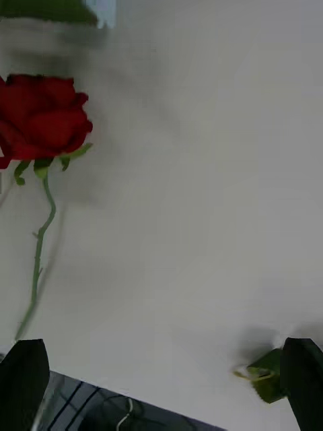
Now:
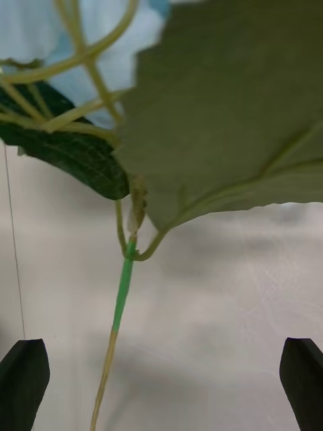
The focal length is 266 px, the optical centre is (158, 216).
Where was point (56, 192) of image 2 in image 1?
out of view
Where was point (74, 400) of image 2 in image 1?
out of view
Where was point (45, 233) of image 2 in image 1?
out of view
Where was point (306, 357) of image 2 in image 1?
on the gripper
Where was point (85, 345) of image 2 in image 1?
out of view
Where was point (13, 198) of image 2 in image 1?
out of view
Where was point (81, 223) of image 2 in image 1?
out of view
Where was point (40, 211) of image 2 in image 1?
out of view
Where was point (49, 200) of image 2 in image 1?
out of view
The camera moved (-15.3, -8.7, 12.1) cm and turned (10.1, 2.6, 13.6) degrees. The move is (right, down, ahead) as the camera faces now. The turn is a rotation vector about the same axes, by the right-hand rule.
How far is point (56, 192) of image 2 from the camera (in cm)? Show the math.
In image 1: out of view, so can't triangulate
Depth ≈ 13.6 cm
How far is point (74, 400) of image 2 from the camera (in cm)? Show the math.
In image 1: out of view, so can't triangulate
Depth ≈ 14.9 cm
